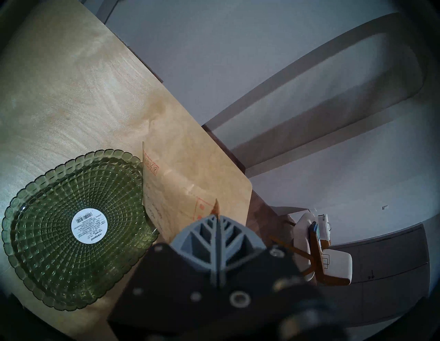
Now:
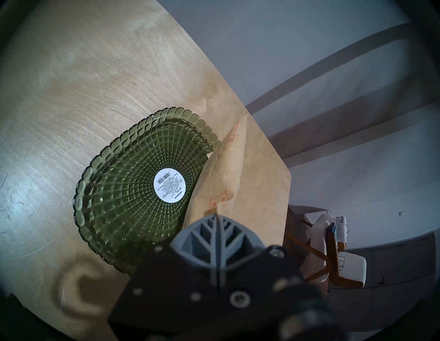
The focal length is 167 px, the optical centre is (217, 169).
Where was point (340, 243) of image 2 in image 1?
[323, 241]
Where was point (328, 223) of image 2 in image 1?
[310, 223]
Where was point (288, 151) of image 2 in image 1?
[264, 155]
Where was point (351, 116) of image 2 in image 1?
[325, 117]
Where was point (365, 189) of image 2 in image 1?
[344, 187]
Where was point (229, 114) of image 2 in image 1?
[177, 133]
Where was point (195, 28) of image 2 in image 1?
[166, 37]
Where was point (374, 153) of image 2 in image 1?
[350, 152]
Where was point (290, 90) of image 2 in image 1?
[263, 95]
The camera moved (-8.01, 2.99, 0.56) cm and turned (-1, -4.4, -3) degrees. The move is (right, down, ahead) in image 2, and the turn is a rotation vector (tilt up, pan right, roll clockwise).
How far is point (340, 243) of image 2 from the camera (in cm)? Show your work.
Same point in image 1: (323, 241)
Lens distortion: too large to triangulate
Depth ≈ 179.5 cm
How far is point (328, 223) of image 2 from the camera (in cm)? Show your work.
Same point in image 1: (310, 223)
Lens distortion: too large to triangulate
Depth ≈ 168.6 cm
